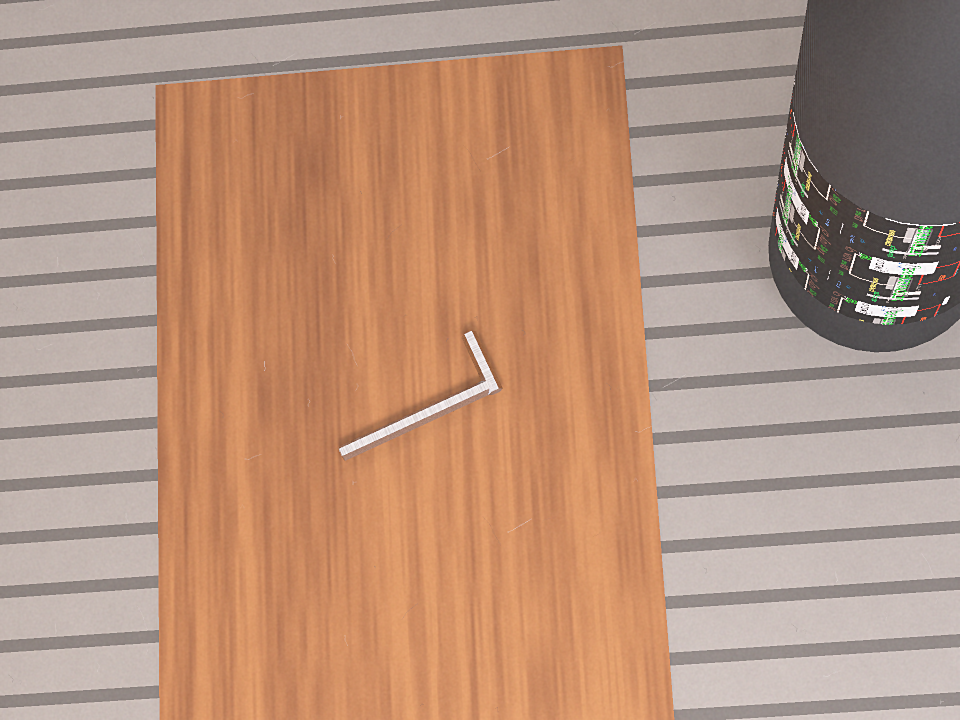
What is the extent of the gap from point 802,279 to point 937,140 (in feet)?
0.599

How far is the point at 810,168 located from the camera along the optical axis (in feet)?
2.120

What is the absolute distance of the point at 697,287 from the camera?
795mm

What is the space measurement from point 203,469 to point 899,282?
29.1cm

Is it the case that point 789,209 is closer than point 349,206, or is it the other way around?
point 789,209

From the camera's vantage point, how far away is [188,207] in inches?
32.42

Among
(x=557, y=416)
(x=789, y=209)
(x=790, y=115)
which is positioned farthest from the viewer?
(x=557, y=416)

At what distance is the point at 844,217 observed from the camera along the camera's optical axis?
0.652 meters

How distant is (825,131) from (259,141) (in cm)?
30.1

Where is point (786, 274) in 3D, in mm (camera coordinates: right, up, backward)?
(120, 34, -761)

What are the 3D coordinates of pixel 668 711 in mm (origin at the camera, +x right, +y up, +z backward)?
(73, -136, -750)

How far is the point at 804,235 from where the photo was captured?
70.2cm

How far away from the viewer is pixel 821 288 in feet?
2.402

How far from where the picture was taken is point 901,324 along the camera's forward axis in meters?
0.743

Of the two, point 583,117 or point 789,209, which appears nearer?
point 789,209

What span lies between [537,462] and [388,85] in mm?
178

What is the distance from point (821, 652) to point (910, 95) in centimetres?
27.5

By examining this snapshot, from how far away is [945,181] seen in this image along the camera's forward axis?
59.3 centimetres

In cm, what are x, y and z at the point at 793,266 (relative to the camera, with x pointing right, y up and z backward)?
(12.0, 3.6, -74.3)

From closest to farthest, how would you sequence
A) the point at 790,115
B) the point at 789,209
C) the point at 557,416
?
the point at 790,115, the point at 789,209, the point at 557,416

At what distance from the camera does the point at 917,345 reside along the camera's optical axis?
0.779 m

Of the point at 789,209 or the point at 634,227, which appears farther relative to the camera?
the point at 634,227

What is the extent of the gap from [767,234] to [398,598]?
212 millimetres
